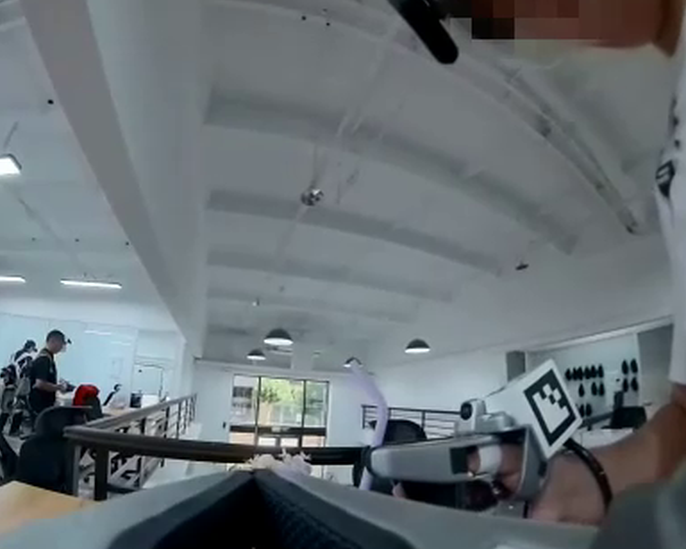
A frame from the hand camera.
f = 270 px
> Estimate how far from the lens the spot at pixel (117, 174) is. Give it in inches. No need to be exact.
around 38 inches
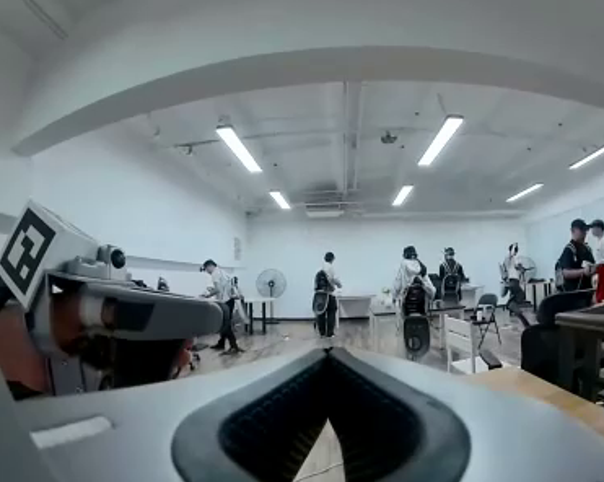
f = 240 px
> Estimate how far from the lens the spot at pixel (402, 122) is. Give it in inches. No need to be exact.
around 138 inches
